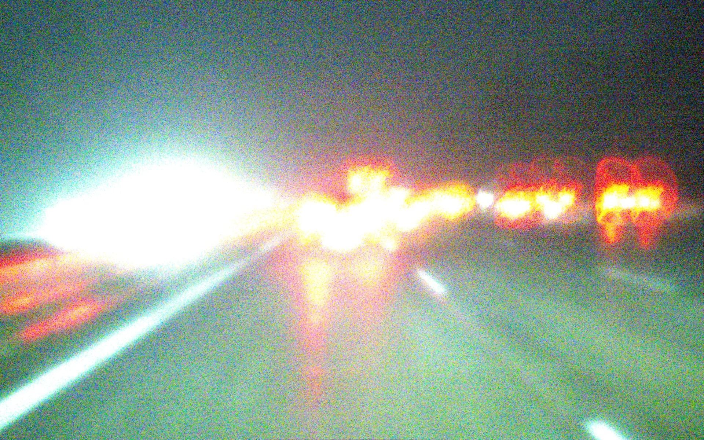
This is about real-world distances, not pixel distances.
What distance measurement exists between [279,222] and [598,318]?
14.2 m

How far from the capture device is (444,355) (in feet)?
39.2

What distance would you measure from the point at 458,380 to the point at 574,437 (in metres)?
2.58

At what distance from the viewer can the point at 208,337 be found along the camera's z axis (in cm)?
1352

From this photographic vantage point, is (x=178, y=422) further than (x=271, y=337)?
No

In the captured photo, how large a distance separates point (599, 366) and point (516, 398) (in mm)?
1992

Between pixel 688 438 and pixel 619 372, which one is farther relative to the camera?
pixel 619 372

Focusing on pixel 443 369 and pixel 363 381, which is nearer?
pixel 363 381

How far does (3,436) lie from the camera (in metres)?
7.99

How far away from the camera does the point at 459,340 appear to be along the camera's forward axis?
1306 centimetres

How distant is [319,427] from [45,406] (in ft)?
7.31

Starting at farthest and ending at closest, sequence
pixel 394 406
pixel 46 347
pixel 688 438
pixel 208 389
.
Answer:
pixel 46 347 → pixel 208 389 → pixel 394 406 → pixel 688 438

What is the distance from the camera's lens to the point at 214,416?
28.9 ft

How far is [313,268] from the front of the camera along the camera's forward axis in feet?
95.9

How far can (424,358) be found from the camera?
11.6 meters

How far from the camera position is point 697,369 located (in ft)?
36.3

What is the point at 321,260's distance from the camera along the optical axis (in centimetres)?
2909

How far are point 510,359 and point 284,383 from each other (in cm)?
270

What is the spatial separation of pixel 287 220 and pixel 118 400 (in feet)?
64.5

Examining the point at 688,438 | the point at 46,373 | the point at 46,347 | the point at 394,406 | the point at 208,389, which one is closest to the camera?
the point at 688,438

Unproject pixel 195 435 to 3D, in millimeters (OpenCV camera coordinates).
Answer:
(-980, 1393, 8011)

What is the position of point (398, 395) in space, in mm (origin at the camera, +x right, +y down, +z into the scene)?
(371, 1365, 9571)

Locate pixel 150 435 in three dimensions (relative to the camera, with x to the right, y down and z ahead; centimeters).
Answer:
(-125, 137, 788)
